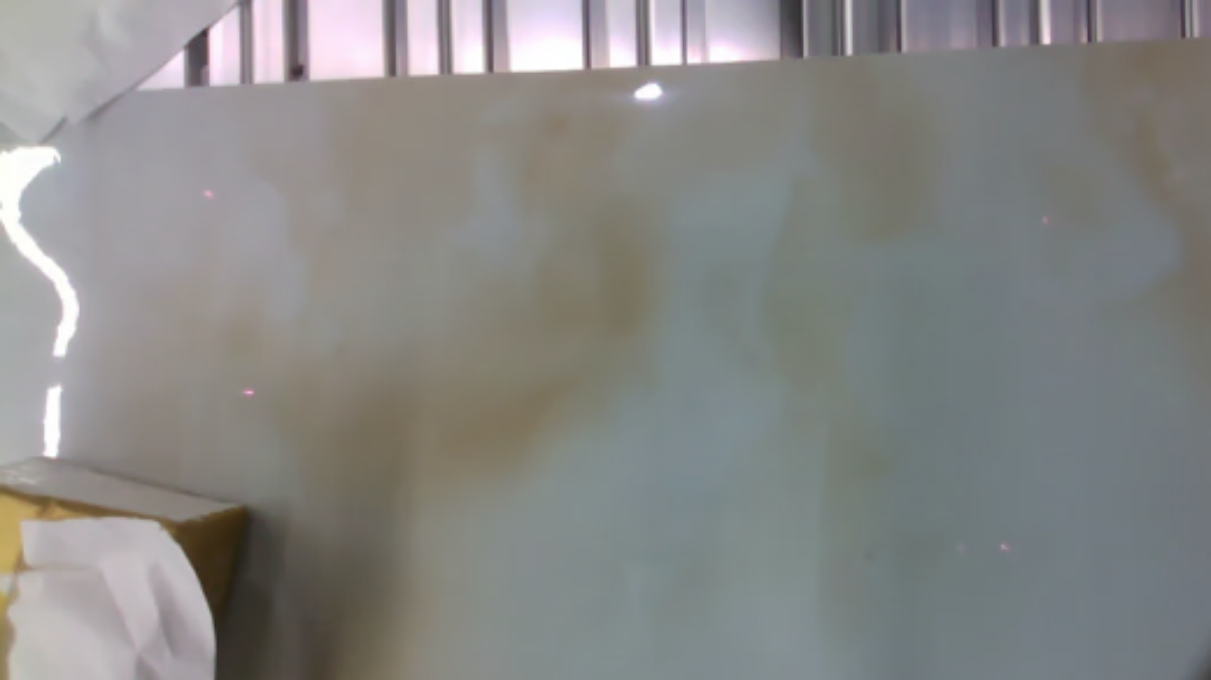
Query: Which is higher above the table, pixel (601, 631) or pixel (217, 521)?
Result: Pixel (217, 521)
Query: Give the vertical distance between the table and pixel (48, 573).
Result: Approx. 6.2 cm
